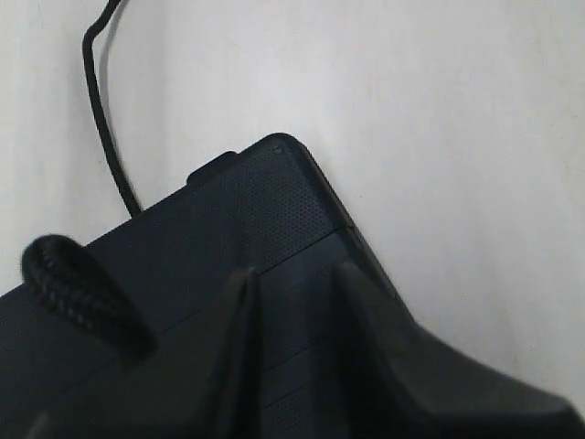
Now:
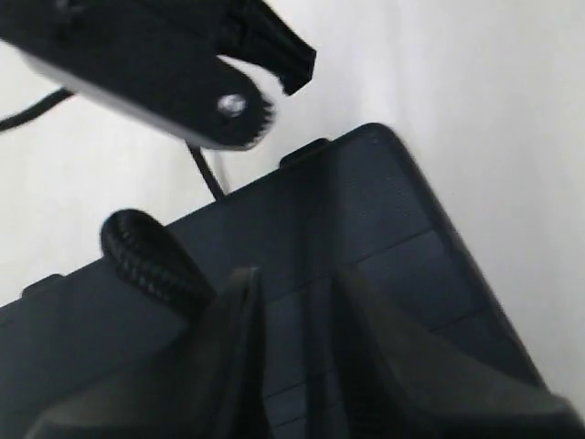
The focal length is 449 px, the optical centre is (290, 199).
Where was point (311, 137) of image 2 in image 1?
[225, 149]
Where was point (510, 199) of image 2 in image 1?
[411, 198]
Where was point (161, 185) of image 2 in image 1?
[73, 207]
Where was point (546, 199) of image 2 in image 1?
[442, 195]
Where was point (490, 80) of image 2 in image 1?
[387, 87]
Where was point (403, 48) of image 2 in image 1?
[308, 60]
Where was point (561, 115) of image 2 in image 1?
[451, 117]
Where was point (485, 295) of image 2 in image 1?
[387, 290]
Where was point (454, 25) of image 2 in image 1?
[353, 36]
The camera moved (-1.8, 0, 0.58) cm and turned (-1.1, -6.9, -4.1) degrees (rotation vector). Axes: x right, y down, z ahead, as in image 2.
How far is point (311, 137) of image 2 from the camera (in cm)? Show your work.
In image 1: (225, 149)
Lens distortion: small
With the camera's turn undone = (225, 149) rotated by (1.1, 6.9, 4.1) degrees = (283, 138)
Shift in x = 283 - 311 = -28 px
Pixels from centre = 283 - 290 = -7 px
Depth = (focal length × move right - pixels from centre × move ahead) / shift = (449 × (-1.8) - (-7) × 0.58) / (-28) = (-808.2 - (-4.06)) / (-28) = -804.14 / (-28) = 28.7 cm
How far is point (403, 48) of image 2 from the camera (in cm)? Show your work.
In image 1: (308, 60)
Lens distortion: small
With the camera's turn undone = (308, 60) rotated by (1.1, 6.9, 4.1) degrees = (373, 52)
Shift in x = 373 - 403 = -30 px
Pixels from centre = 373 - 290 = 83 px
Depth = (focal length × move right - pixels from centre × move ahead) / shift = (449 × (-1.8) - 83 × 0.58) / (-30) = (-808.2 - 48.14) / (-30) = -856.34 / (-30) = 28.5 cm
